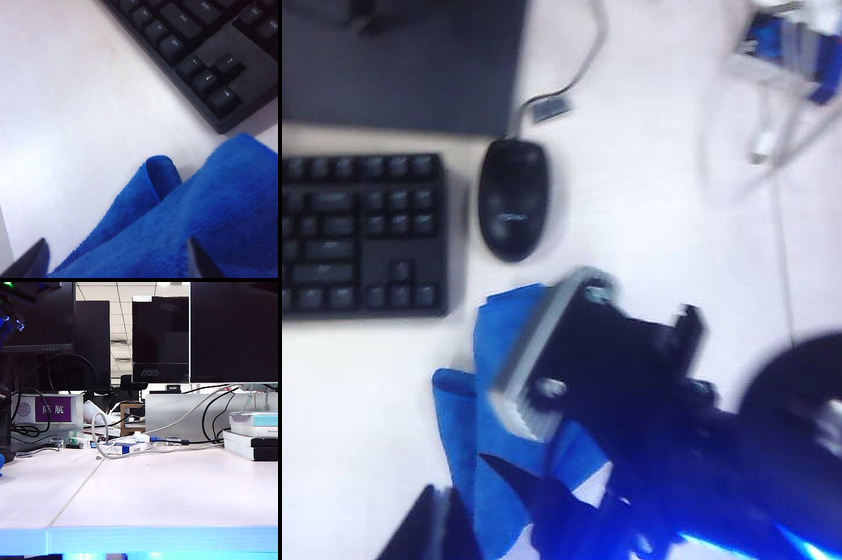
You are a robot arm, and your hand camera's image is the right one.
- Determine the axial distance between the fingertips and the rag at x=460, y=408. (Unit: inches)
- 9.5 inches
